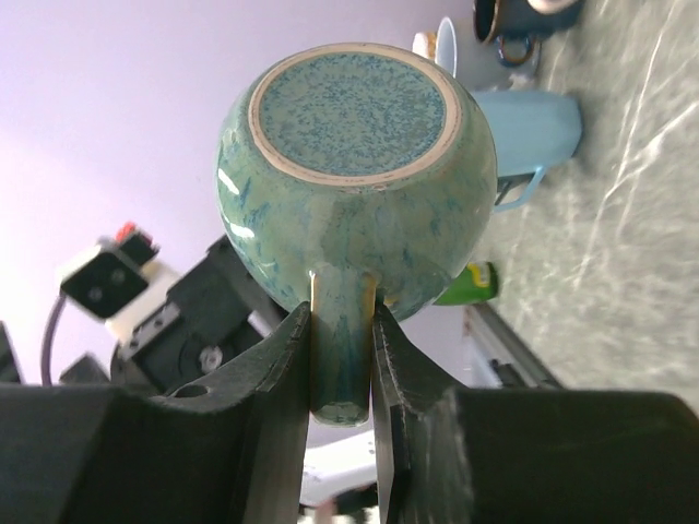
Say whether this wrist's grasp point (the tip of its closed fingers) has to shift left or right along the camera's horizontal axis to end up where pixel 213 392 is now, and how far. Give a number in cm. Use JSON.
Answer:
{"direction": "left", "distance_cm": 1.9}

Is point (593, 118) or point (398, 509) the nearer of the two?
point (398, 509)

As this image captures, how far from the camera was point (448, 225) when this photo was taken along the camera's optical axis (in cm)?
13.1

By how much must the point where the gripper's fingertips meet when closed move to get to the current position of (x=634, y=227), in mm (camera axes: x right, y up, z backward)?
(224, 44, -187)

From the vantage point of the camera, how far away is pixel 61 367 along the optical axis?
0.818 meters

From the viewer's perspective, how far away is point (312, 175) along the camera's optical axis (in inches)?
4.99

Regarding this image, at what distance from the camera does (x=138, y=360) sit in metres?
0.274

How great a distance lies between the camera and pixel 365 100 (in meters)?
0.142

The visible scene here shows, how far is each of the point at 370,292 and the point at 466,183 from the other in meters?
0.045

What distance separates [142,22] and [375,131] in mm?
684

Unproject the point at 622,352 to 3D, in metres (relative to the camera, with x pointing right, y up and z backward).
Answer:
(0.227, -0.079, -0.365)

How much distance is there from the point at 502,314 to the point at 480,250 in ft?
0.411

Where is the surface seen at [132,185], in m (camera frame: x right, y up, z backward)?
(-0.378, 0.126, -0.715)

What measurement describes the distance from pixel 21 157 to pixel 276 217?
0.790m

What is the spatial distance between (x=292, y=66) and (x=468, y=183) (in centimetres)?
7.6

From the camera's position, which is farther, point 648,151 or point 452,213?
point 648,151

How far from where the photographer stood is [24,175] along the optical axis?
0.704 metres

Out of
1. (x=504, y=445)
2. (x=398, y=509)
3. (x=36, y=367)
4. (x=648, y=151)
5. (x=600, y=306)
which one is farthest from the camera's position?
(x=36, y=367)

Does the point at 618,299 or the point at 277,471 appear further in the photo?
the point at 618,299

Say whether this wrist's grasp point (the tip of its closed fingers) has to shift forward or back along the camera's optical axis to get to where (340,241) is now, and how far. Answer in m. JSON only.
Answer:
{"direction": "back", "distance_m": 0.025}

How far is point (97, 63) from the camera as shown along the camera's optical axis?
656 mm

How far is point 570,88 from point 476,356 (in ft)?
1.633

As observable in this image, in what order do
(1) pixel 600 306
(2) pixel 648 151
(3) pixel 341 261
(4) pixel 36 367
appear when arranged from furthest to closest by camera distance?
(4) pixel 36 367 > (1) pixel 600 306 > (2) pixel 648 151 > (3) pixel 341 261

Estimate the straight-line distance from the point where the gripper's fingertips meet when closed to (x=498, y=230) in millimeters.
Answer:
522

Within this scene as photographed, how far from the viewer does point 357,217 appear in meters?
0.123

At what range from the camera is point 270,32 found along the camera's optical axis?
0.653 meters

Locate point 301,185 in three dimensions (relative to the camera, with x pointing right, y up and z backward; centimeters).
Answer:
(-1.6, 2.2, -12.5)
